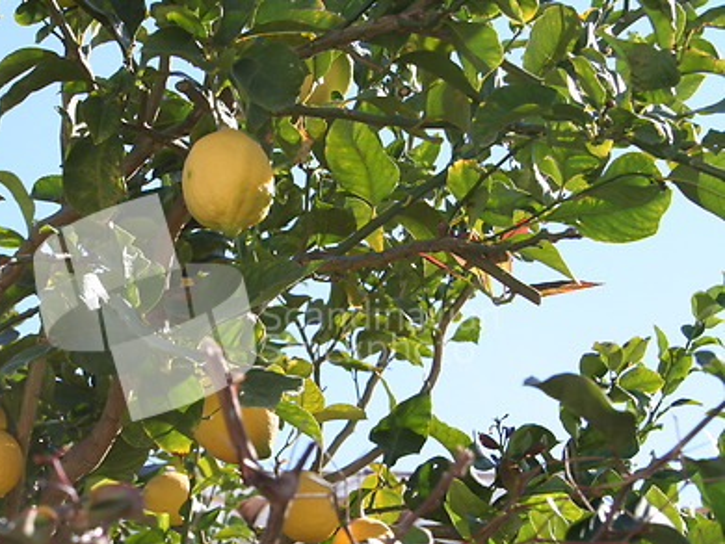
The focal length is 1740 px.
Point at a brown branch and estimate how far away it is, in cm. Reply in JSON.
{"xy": [452, 247], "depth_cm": 134.2}
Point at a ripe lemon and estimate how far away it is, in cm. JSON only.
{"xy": [227, 181], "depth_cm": 125.6}
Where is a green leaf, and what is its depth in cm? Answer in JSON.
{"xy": [619, 203], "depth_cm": 135.0}
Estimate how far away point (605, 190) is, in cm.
134.4
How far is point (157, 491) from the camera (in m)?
1.624
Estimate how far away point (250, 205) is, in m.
1.287
